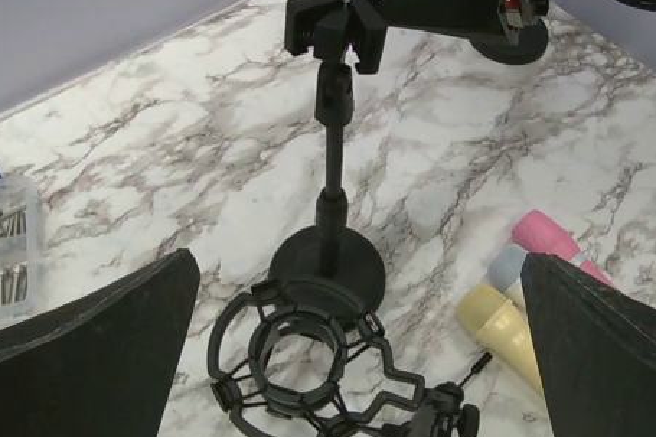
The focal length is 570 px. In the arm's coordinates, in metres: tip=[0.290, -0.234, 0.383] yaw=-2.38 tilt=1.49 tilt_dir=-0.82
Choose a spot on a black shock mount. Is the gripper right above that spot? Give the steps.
Black shock mount: at (294, 365)
Spot straight below the gripper: (338, 429)
Offset right in the image: about -0.035 m
Offset up in the image: about 0.095 m
Image right, in the arm's axes = (cos(yaw), sin(yaw)) = (cos(-2.38), sin(-2.38)) = (-0.724, -0.690)
Image up, in the arm's axes = (-sin(yaw), cos(yaw)) = (0.690, -0.724)
Move = offset right * image right + offset up * image up = -0.035 * (-0.724, -0.690) + 0.095 * (0.690, -0.724) = (0.091, -0.045) m
Goal = tip + move = (0.290, -0.234) + (0.091, -0.045) = (0.381, -0.279) m
Distance to move = sqrt(0.091^2 + (-0.045)^2) = 0.102 m
Lined up (within 0.02 m)? 0.102 >= 0.02, so no
